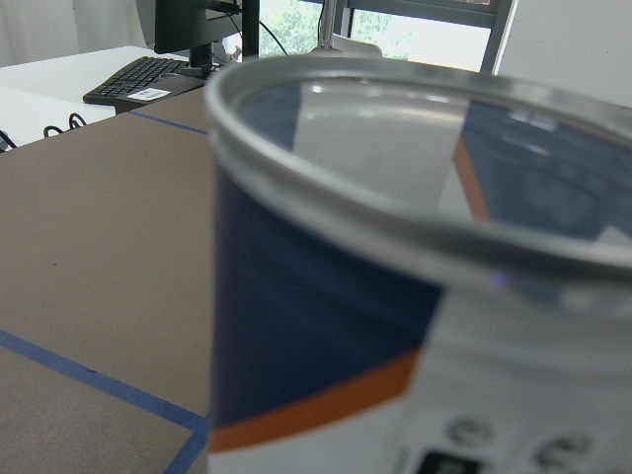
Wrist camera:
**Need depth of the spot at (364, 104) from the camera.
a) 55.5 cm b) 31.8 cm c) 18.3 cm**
c

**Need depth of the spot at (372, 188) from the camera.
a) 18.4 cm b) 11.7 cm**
a

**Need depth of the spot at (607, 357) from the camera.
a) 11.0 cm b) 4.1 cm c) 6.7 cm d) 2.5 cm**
a

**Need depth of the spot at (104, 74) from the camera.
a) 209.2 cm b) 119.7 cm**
b

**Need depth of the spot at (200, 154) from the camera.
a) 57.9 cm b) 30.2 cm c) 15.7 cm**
a

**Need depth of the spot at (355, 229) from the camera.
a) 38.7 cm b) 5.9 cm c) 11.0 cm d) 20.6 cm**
c

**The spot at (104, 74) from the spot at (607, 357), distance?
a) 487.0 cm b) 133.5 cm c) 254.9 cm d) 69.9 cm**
b

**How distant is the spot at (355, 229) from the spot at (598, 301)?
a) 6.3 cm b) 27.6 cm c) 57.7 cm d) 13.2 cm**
a

